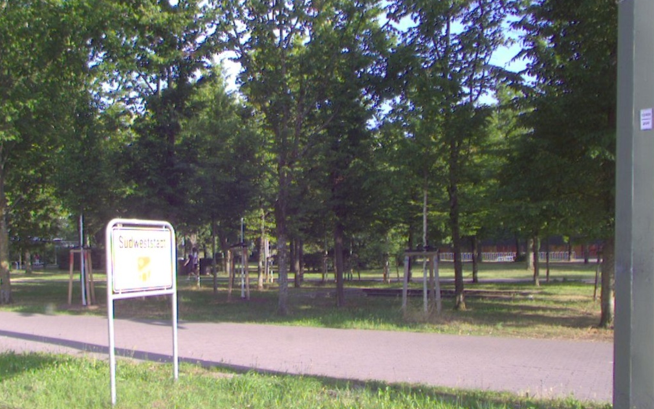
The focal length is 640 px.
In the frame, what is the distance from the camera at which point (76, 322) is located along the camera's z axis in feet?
39.2

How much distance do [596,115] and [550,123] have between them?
0.86 m

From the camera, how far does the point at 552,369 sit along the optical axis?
24.3 ft

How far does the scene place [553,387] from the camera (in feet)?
21.6

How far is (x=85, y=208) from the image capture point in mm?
18057

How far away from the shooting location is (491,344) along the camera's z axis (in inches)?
355

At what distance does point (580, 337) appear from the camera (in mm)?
9805

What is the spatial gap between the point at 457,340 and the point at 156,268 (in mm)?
4985

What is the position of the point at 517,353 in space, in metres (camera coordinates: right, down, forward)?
(2.39, 1.83, 8.32)

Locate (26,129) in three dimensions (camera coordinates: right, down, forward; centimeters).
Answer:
(-849, -209, 1730)

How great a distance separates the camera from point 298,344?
9.11m

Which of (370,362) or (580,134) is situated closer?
(370,362)

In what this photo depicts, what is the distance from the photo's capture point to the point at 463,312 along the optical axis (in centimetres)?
1385

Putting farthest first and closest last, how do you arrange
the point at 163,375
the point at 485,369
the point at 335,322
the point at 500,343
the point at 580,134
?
the point at 335,322, the point at 580,134, the point at 500,343, the point at 485,369, the point at 163,375

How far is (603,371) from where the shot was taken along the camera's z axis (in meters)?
7.30

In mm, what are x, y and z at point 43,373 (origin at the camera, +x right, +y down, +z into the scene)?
(-3379, 1920, 7100)

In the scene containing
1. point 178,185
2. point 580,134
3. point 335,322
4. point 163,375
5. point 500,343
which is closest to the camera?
point 163,375

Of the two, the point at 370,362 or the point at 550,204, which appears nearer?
the point at 370,362

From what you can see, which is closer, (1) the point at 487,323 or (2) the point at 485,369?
(2) the point at 485,369

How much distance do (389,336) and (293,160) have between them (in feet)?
13.4

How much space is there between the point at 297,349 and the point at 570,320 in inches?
246

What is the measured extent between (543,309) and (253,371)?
9819 millimetres

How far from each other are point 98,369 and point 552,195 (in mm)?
7970
